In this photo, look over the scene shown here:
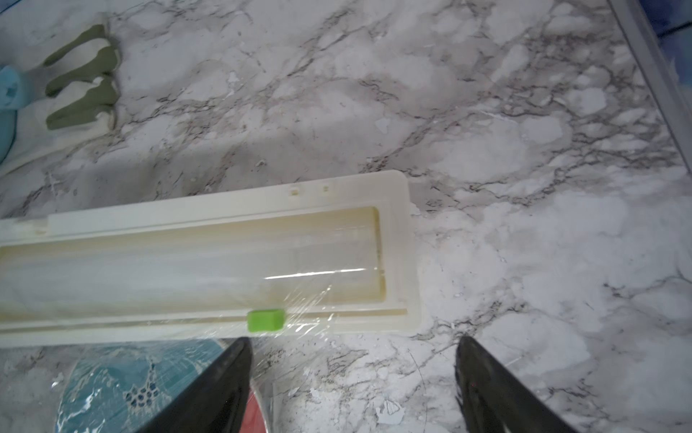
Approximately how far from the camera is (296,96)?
9.60 inches

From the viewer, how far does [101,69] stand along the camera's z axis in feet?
0.88

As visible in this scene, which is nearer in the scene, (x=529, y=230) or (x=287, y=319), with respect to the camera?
(x=287, y=319)

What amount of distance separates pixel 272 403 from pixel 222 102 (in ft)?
0.93

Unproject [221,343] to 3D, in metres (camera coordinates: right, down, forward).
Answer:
(-0.112, 0.106, 0.215)

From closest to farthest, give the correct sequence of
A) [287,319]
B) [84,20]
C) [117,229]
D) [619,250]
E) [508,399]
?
[508,399]
[287,319]
[117,229]
[619,250]
[84,20]

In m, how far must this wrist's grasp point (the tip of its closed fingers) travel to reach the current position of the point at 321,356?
0.15

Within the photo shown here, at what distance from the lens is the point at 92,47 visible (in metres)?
0.27

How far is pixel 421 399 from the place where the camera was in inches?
8.33

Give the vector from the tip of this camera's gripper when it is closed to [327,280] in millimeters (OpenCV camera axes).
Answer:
(-13, -12, 61)

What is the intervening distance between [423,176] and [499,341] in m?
0.15

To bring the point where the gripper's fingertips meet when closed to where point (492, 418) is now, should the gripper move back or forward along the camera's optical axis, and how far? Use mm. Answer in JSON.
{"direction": "back", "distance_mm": 18}

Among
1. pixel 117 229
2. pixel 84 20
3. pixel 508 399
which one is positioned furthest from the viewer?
pixel 84 20

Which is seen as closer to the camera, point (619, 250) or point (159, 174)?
point (619, 250)

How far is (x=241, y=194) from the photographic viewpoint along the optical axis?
0.539ft

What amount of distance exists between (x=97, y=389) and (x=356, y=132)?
1.106ft

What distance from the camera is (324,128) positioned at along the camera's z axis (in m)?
0.24

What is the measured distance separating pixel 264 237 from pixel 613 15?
34.0 cm

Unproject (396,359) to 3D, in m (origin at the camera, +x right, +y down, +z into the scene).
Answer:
(0.044, 0.121, 0.216)

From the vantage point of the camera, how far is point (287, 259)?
0.16 meters

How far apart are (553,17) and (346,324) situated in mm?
300

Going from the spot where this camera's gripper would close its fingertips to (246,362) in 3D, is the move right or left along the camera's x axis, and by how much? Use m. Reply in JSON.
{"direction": "left", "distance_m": 0.039}

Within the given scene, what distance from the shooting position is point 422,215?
221 mm

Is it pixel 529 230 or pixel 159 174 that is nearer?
pixel 529 230

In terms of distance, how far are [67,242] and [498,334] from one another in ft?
1.14

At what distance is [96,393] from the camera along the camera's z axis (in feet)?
0.76

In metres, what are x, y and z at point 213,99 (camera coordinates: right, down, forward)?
(-0.141, -0.114, 0.256)
